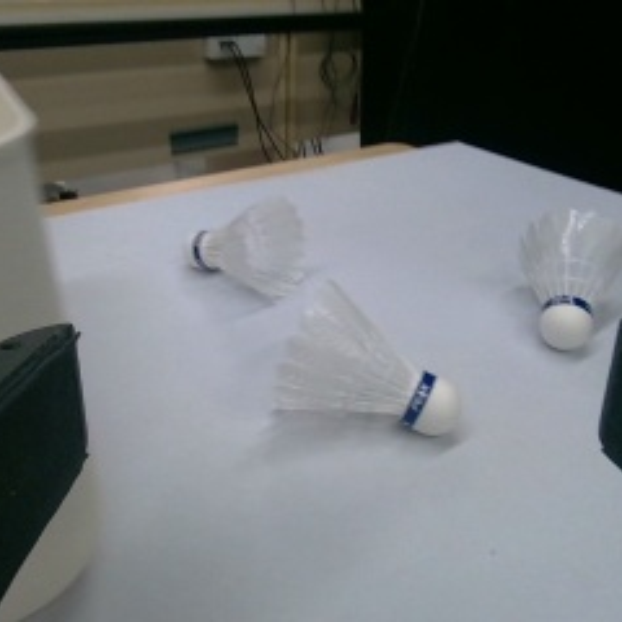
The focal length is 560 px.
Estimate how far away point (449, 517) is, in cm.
21.5
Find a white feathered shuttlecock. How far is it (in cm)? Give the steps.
Pixel: (574, 244)
Opposite edges: (520, 254), (602, 293)
Apparent size = sqrt((602 - 520)**2 + (293 - 254)**2) = 91 px
Real size ~ 5.1 cm
Depth = focal length * real size / apparent size = 560 * 5.1 / 91 = 31.4 cm
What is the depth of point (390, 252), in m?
0.414
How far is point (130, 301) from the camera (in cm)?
35.3
